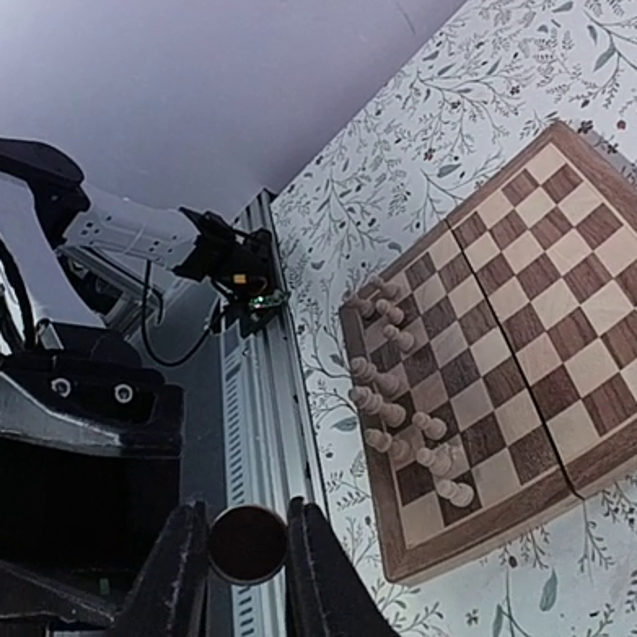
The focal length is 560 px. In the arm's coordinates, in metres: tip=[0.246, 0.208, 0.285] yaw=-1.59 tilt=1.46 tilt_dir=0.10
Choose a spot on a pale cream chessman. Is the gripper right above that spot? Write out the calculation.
Pale cream chessman: at (386, 307)
Where the gripper would land: (635, 618)
Gap right in the image ≈ -0.081 m
Gap up in the image ≈ 0.317 m
Image right, in the arm's axes = (cos(yaw), sin(yaw)) = (cos(-1.59), sin(-1.59)) = (-0.019, -1.000)
Image up, in the arm's axes = (-sin(yaw), cos(yaw)) = (1.000, -0.019)
Move = gap right · image right + gap up · image up = -0.081 · (-0.019, -1.000) + 0.317 · (1.000, -0.019) = (0.319, 0.075) m
Goal = tip + move = (0.246, 0.208) + (0.319, 0.075) = (0.565, 0.283) m
Length of the move = √(0.319² + 0.075²) = 0.328 m
Lined up (within 0.02 m)? 0.328 ≥ 0.02, so no
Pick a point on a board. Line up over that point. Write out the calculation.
Board: at (579, 334)
Where the gripper would land: (635, 618)
Gap right in the image ≈ 0.047 m, after correcting for the viewing angle (in raw pixels, the point is left of the landing spot)
Gap up in the image ≈ 0.177 m
Image right, in the arm's axes = (cos(yaw), sin(yaw)) = (cos(-1.59), sin(-1.59)) = (-0.019, -1.000)
Image up, in the arm's axes = (-sin(yaw), cos(yaw)) = (1.000, -0.019)
Move = gap right · image right + gap up · image up = 0.047 · (-0.019, -1.000) + 0.177 · (1.000, -0.019) = (0.176, -0.050) m
Goal = tip + move = (0.246, 0.208) + (0.176, -0.050) = (0.422, 0.158) m
Length of the move = √(0.176² + (-0.050)²) = 0.183 m
Lined up before moving (within 0.02 m)? 0.183 ≥ 0.02, so no
